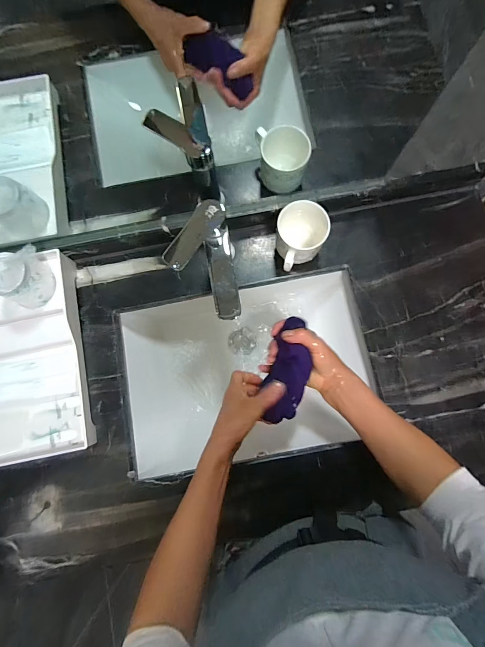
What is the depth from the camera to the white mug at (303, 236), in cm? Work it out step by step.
Opposite edges: (290, 203), (290, 271)
Real span across the view ≈ 11.4 cm
Span in the image = 271 − 203 = 68 px
Focal length ≈ 330 px
Distance from the camera = focal length × real span / span in the image = 330 × 11.4 / 68 = 55.3 cm
